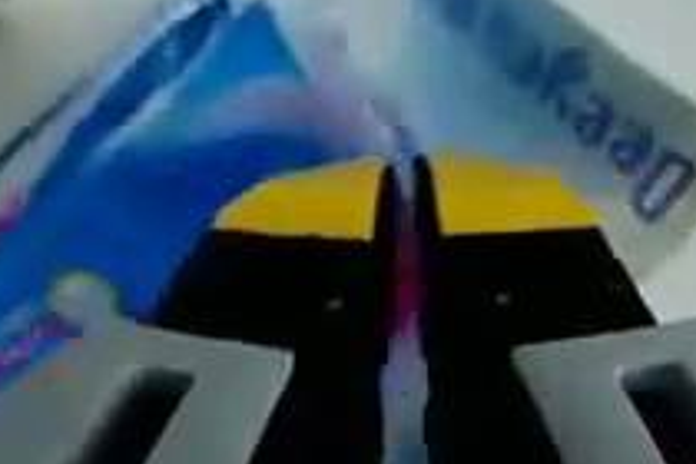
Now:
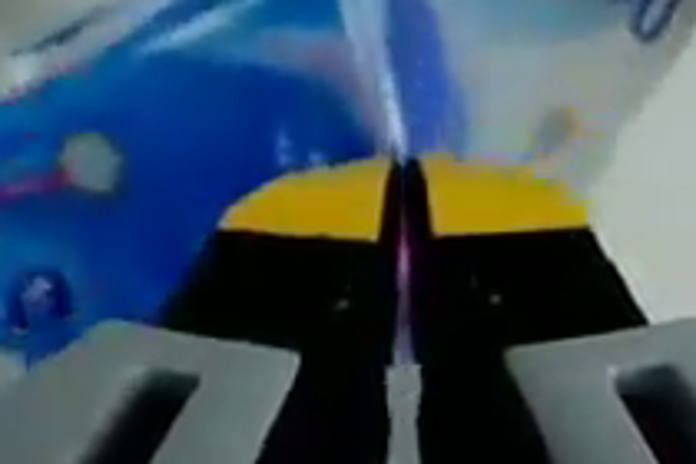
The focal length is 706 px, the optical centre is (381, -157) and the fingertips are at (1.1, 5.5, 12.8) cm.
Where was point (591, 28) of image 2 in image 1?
[589, 179]
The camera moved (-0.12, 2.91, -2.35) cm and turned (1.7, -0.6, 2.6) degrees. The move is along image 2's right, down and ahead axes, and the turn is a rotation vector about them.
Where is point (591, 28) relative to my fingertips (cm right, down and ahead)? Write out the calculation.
In image 1: (589, 179)
Lens distortion: too large to triangulate
Depth by eye ≈ 14.1 cm
Right of the camera ≈ 4.4 cm
Down from the camera ≈ 3.9 cm
Offset = (right, down, depth) - fingertips = (4.4, 3.9, 14.1) - (1.1, 5.5, 12.8) = (3.3, -1.6, 1.3) cm
Is that point where the fingertips would close? maybe
